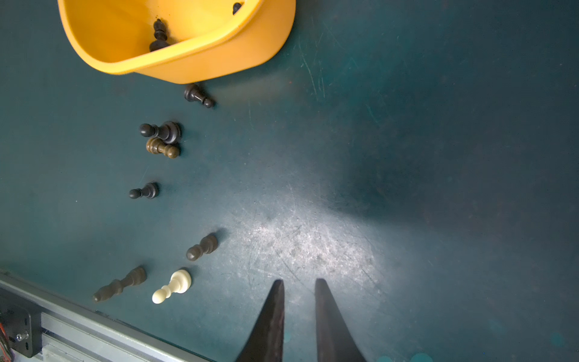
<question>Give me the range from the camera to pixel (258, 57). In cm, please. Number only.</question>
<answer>15.6</answer>
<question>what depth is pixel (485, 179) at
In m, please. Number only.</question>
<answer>0.141</answer>
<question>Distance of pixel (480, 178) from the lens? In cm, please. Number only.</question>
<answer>14.2</answer>
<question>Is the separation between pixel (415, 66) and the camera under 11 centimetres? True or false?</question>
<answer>False</answer>
